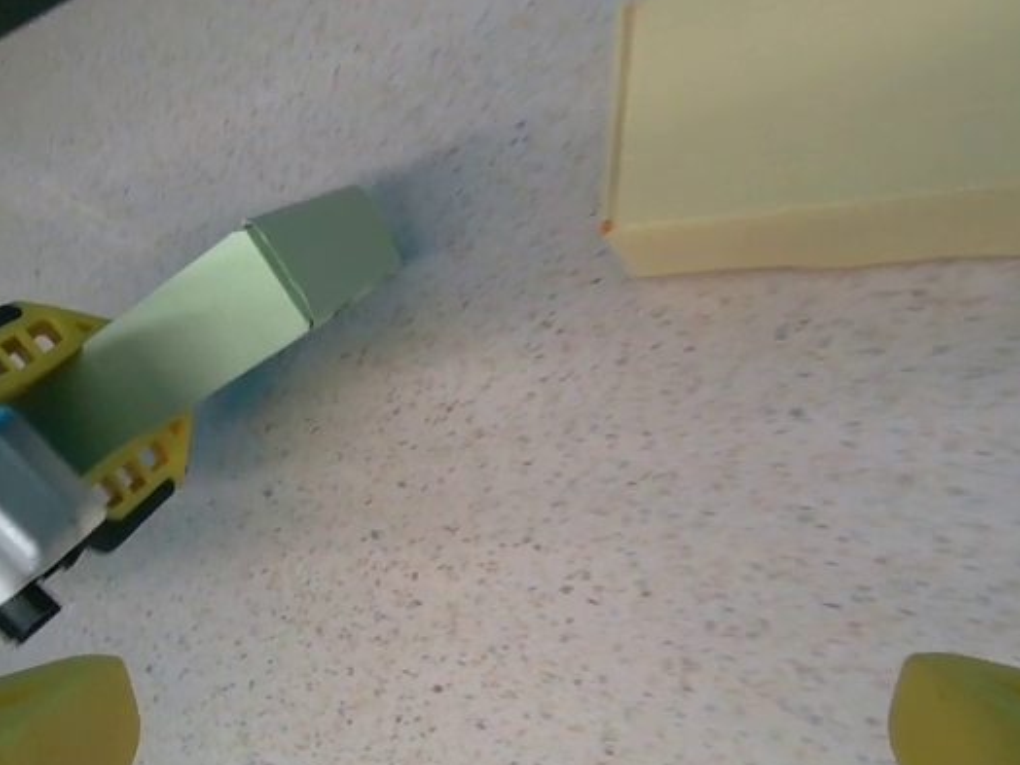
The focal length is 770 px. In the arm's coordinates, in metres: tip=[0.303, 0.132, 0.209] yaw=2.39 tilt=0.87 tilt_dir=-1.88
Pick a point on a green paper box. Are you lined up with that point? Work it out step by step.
Green paper box: pixel (254, 308)
Spot straight below the gripper: (768, 662)
Error right in the picture ≈ -0.141 m
Error up in the picture ≈ 0.117 m
Picture right, in the arm's axes = (cos(yaw), sin(yaw)) = (cos(2.39), sin(2.39)) = (-0.731, 0.683)
Picture up, in the arm's axes = (-sin(yaw), cos(yaw)) = (-0.683, -0.731)
Move = error right × picture right + error up × picture up = -0.141 × (-0.731, 0.683) + 0.117 × (-0.683, -0.731) = (0.023, -0.182) m
Target = tip + move = (0.303, 0.132) + (0.023, -0.182) = (0.326, -0.050) m
Length of the move = √(0.023² + (-0.182)²) = 0.183 m
Lined up (within 0.02 m)? 0.183 ≥ 0.02, so no
